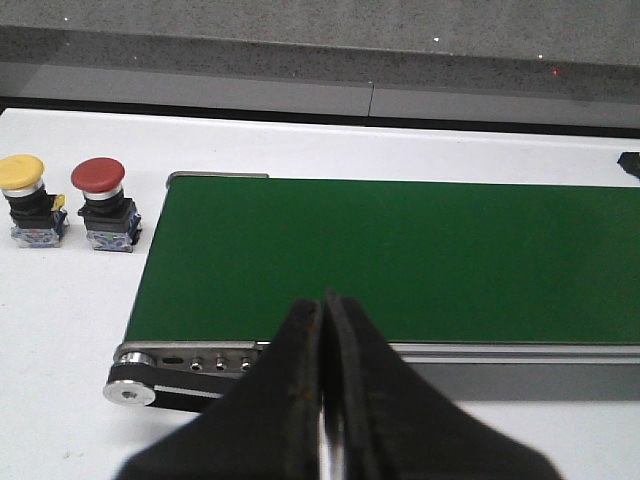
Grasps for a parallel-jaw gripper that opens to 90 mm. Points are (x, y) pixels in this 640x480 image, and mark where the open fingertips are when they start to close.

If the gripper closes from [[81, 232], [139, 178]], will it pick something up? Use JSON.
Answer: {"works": true}

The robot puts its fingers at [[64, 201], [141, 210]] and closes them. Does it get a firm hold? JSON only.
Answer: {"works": true}

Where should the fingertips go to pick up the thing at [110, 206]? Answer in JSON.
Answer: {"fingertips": [[72, 195], [140, 207]]}

